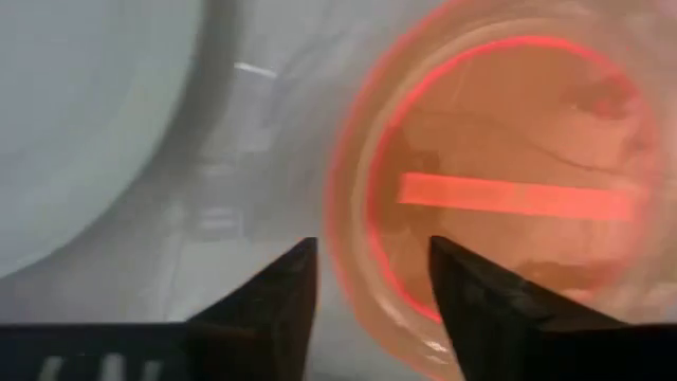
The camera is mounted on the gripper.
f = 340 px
The point at column 88, row 231 lies at roughly 13.1 centimeters from the camera.
The nearer to the camera, of the point at column 519, row 40 and the point at column 24, row 37, is the point at column 24, row 37.
The point at column 569, row 125 lies at roughly 14.6 centimeters from the camera.
In camera coordinates, the point at column 571, row 106 has a depth of 14.5 centimeters.
In camera coordinates, the point at column 308, row 213 has a depth of 14.2 centimeters.
Looking through the camera, the point at column 458, row 54 is about 13.5 centimeters away.
